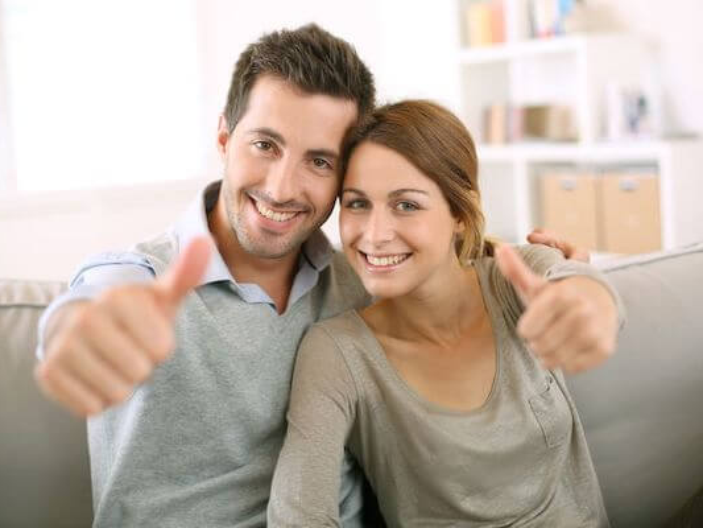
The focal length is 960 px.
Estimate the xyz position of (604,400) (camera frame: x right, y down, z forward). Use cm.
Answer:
(43, 23, 162)

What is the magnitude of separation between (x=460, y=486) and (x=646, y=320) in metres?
0.48

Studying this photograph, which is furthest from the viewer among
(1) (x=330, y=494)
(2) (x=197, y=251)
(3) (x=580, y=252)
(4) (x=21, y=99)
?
(4) (x=21, y=99)

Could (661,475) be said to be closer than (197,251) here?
No

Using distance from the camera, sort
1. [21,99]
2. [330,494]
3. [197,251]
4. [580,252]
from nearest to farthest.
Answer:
[197,251]
[330,494]
[580,252]
[21,99]

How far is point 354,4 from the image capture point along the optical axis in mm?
5414

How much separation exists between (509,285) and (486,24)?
11.7ft

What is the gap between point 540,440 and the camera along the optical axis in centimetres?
144

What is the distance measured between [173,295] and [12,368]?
0.81 m

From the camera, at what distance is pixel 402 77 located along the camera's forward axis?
5.46 meters

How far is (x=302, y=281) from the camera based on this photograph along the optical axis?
5.02ft

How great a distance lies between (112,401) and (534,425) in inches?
30.3

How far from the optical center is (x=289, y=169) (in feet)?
4.89

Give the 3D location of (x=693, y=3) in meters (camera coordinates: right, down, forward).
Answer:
(1.51, -1.15, 4.22)

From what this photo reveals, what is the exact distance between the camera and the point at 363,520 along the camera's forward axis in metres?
1.58

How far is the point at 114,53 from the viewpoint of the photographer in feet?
15.8

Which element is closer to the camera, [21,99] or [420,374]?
[420,374]

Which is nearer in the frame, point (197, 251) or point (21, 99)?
point (197, 251)

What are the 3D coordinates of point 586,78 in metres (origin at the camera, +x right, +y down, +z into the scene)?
(1.06, -0.84, 4.32)

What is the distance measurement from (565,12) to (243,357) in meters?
3.55

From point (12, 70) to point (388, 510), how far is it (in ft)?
11.9

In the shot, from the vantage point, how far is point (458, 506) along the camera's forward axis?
55.5 inches

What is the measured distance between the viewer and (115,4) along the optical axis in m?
4.77
